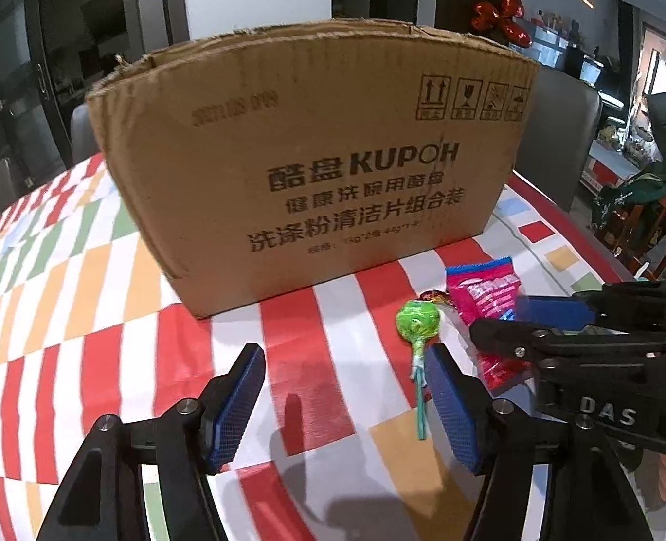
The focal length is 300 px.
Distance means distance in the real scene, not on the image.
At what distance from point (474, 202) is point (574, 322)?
4.18 inches

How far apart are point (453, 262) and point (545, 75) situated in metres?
0.612

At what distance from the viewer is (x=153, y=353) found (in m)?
0.165

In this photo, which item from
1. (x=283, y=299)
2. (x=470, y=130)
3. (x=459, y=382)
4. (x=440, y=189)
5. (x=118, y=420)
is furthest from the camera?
(x=283, y=299)

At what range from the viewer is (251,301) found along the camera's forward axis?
18.7 centimetres

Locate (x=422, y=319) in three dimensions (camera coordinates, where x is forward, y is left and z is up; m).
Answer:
(0.156, -0.048, -0.027)

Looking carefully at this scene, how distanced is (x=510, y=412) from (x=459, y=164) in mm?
137

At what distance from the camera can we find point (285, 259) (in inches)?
6.59

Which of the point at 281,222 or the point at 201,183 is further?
the point at 281,222

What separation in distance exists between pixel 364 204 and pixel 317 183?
0.104 ft

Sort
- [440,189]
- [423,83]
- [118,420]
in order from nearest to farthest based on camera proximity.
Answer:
[118,420]
[423,83]
[440,189]

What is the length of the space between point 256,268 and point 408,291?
0.324ft

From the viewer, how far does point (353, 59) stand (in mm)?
94

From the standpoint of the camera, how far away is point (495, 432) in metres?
0.065

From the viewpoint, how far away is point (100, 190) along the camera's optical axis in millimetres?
316

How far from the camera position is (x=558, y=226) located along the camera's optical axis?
0.235 m

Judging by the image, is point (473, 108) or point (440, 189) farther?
point (440, 189)

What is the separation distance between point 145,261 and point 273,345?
0.144m

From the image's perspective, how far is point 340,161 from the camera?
0.130 meters

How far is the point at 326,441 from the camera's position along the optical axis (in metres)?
0.133

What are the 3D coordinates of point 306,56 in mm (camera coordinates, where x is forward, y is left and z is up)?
(88, 10, 77)

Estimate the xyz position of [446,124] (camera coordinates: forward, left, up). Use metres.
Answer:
(0.130, -0.057, 0.074)
